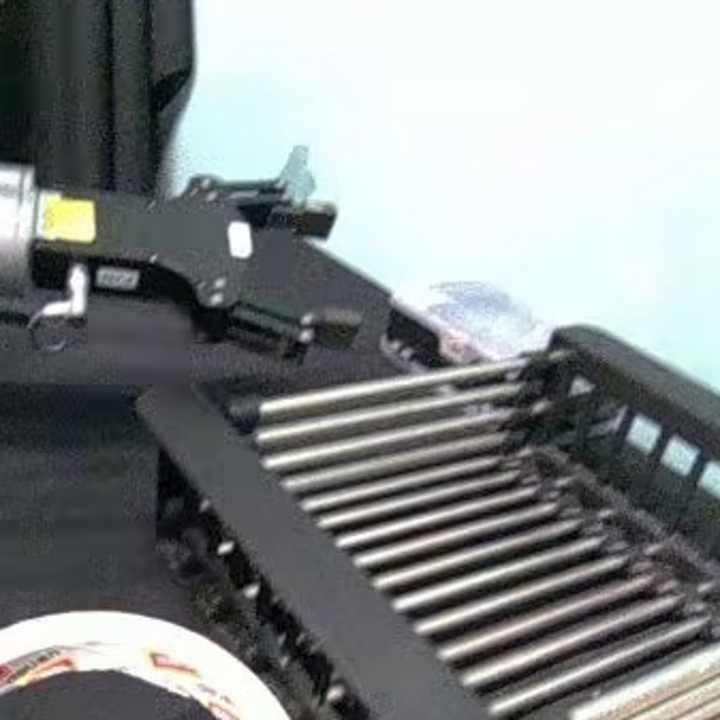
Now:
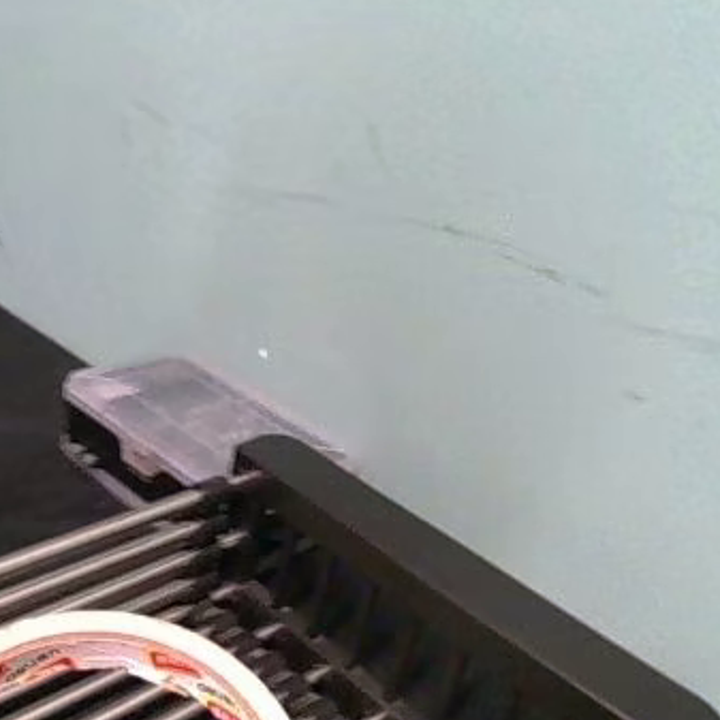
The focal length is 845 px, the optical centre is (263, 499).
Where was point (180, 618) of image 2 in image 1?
[492, 465]
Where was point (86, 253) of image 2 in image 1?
[402, 194]
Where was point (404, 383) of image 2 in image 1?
[696, 298]
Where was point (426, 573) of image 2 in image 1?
[717, 423]
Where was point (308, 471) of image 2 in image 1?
[616, 351]
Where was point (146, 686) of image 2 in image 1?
[471, 501]
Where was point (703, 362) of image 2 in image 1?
out of view
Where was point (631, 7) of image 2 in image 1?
out of view
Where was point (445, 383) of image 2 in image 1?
out of view
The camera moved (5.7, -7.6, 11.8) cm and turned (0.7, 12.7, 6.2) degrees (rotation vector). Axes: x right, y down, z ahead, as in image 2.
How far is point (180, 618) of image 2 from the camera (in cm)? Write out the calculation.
Same point in image 1: (492, 465)
Lens distortion: small
With the camera's turn undone = (492, 465) rotated by (-0.7, -12.7, -6.2) degrees = (295, 463)
Parallax in y = 463 - 618 = -155 px
Pixels from centre = 463 - 499 = -36 px
Depth = (focal length * move down - pixels from centre * move ahead) / parallax = (845 * (-7.6) - (-36) * 11.8) / (-155) = (-6422 - (-424.8)) / (-155) = -5997.2 / (-155) = 38.7 cm
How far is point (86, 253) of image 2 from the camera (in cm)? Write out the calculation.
Same point in image 1: (402, 194)
Lens distortion: small
With the camera's turn undone = (402, 194) rotated by (-0.7, -12.7, -6.2) degrees = (181, 205)
Parallax in x = 181 - 86 = 95 px
Pixels from centre = 181 - 263 = -82 px
Depth = (focal length * move right - pixels from centre * move ahead) / parallax = (845 * 5.7 - (-82) * 11.8) / 95 = (4816.5 - (-967.6)) / 95 = 5784.1 / 95 = 60.9 cm
